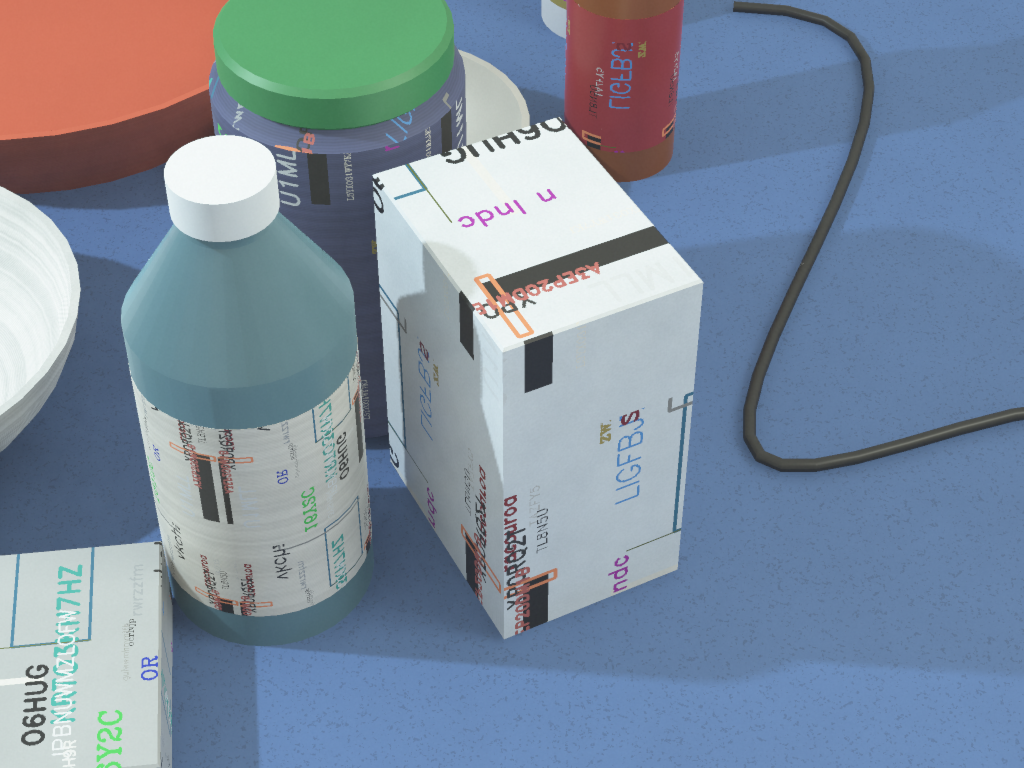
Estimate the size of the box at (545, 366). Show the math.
True size ≈ 15.5 cm
Opposite edges: (530, 126), (562, 615)
Apparent size = √((562 − 530)² + (615 − 126)²) = 490 px
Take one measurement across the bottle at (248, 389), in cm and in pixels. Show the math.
True size ≈ 6.5 cm
Opposite edges: (135, 399), (360, 381)
Apparent size = √((360 − 135)² + (399 − 381)²) = 226 px
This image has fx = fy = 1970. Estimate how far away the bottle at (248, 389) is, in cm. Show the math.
Depth = focal length × true size ÷ apparent size = 1970 × 6.5 ÷ 226 = 56.7 cm
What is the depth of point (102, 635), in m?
0.590
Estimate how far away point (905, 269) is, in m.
0.752
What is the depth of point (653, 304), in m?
0.553
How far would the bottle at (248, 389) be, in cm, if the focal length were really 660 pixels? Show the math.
Depth = focal length × true size ÷ apparent size = 660 × 6.5 ÷ 226 = 19.0 cm
